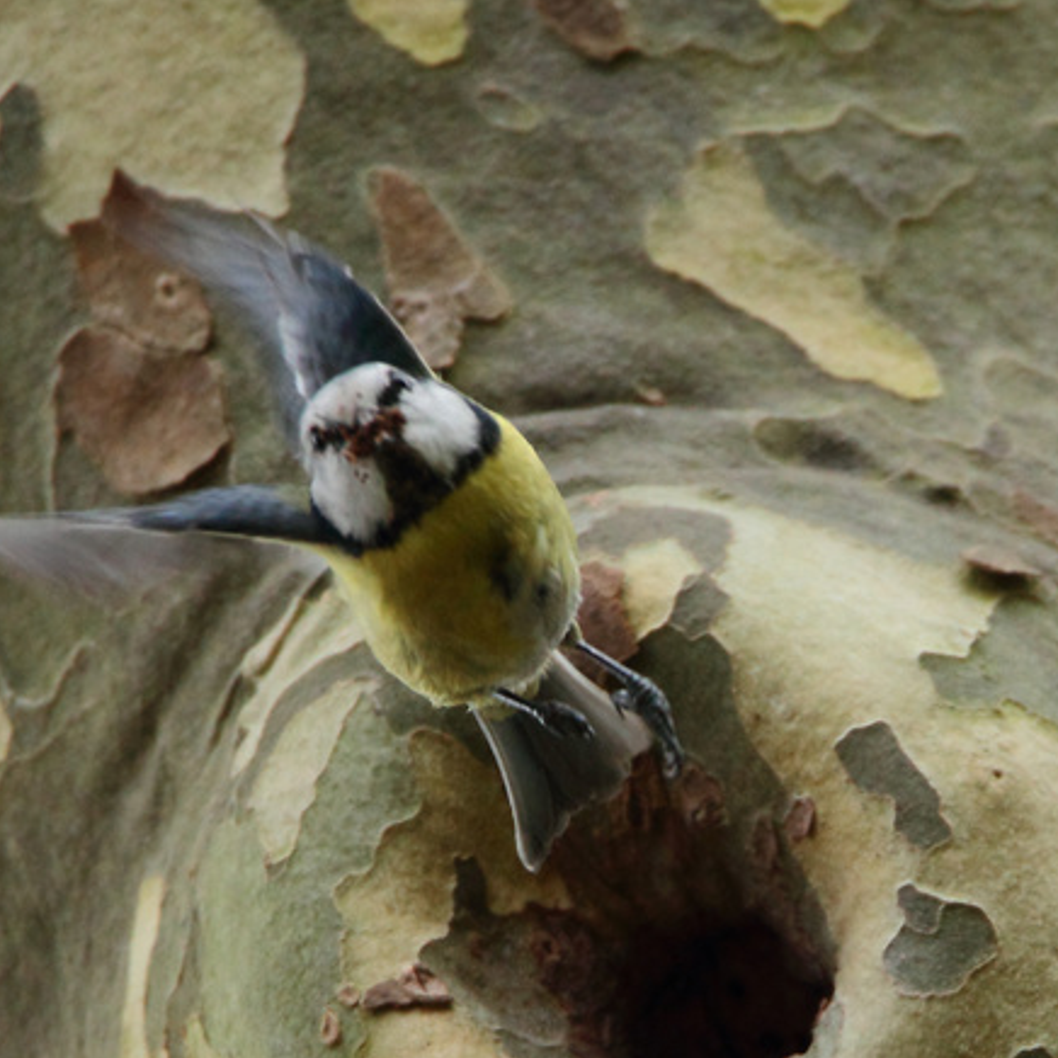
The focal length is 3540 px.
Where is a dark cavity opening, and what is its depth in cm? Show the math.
Location: (653, 952)
Edge pixels: (464, 1003), (814, 903)
Span in the image = sqrt((814 - 464)**2 + (1003 - 903)**2) = 364 px
Real span ~ 6.4 cm
Depth = focal length * real span / span in the image = 3540 * 6.4 / 364 = 62.2 cm
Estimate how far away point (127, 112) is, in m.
0.702
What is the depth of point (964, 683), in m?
0.600
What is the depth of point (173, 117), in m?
0.699
